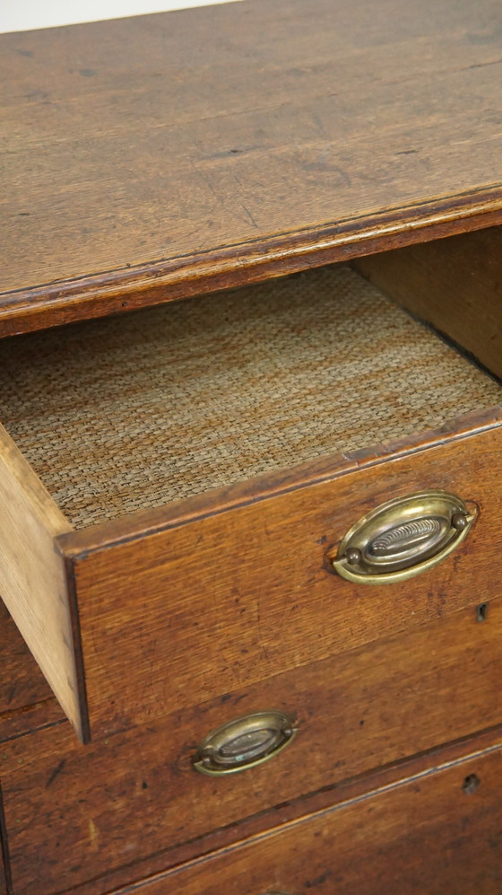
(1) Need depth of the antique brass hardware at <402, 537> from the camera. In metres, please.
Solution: 0.957 metres
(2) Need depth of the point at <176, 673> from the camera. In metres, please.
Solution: 0.918 metres
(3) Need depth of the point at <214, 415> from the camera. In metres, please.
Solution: 1.136 metres
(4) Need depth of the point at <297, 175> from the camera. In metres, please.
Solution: 1.035 metres
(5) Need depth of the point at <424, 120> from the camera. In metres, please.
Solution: 1.110 metres
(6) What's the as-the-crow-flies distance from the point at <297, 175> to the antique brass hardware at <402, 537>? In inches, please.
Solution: 9.9 inches
